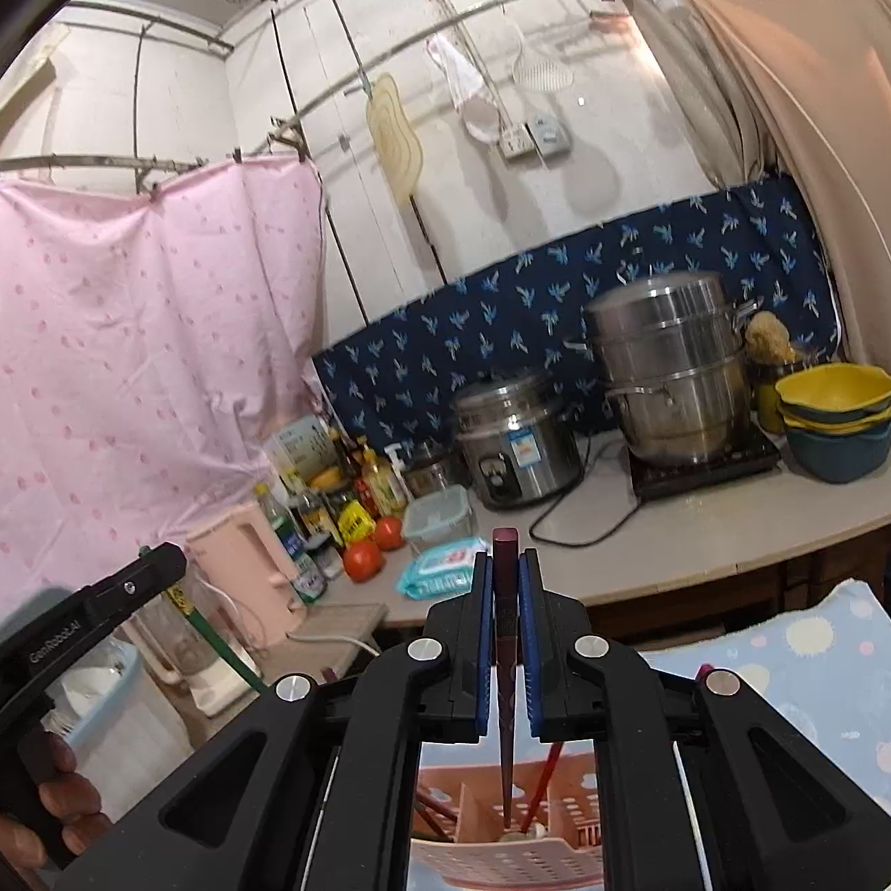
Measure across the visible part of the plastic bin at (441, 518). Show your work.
Real span ≈ 14.8 cm
Edges: (402, 532), (471, 507)
Span in pixels = √((471 - 402)² + (532 - 507)²) = 73 px
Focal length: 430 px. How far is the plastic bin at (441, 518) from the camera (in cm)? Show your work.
Distance = focal length · real span / span in pixels = 430 · 14.8 / 73 = 87.2 cm
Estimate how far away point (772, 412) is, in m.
0.753
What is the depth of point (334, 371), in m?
1.208
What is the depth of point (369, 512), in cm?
104.9
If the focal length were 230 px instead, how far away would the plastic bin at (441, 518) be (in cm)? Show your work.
Distance = focal length · real span / span in pixels = 230 · 14.8 / 73 = 46.6 cm
